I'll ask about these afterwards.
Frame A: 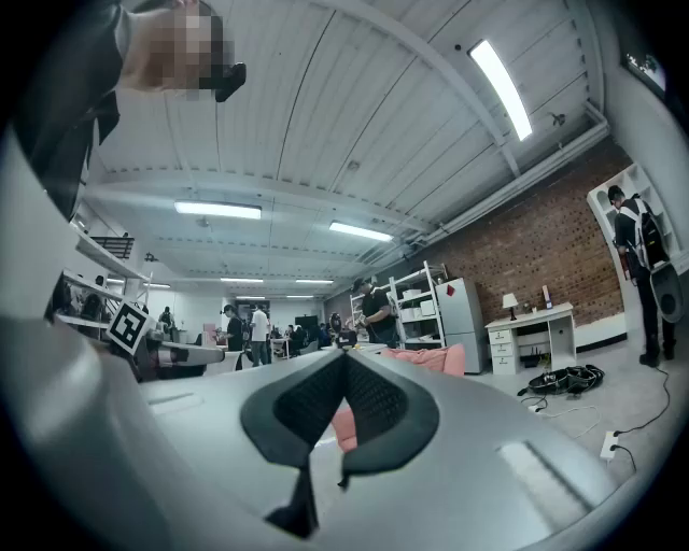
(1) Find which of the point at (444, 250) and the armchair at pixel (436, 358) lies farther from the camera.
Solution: The point at (444, 250)
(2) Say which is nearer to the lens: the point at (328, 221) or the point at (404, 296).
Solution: The point at (328, 221)
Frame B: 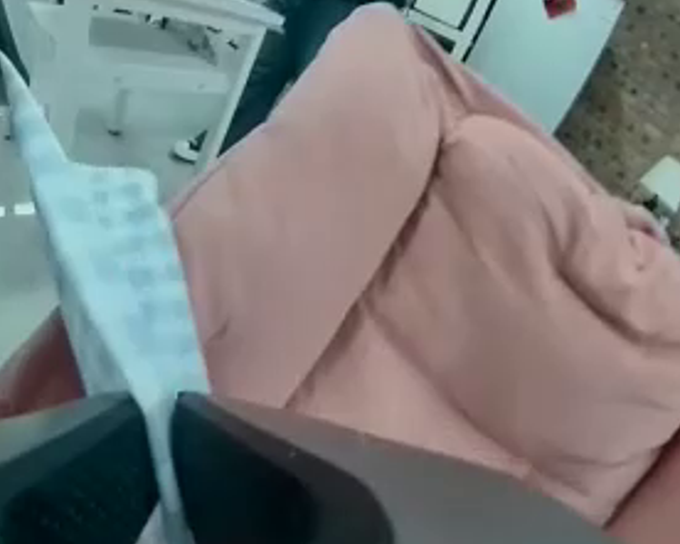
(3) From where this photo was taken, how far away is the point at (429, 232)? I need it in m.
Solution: 0.3 metres
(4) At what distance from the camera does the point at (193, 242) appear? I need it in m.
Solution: 0.2 metres
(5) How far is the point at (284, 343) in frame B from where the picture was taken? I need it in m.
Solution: 0.3 metres
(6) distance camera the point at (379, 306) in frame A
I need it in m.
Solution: 2.1 metres
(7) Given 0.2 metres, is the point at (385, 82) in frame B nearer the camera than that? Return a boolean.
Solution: False
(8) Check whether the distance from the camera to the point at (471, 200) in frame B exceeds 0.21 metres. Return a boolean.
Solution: True
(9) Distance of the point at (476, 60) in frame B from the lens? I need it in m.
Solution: 1.7 metres
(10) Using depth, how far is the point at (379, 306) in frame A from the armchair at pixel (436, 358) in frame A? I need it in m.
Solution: 1.2 metres
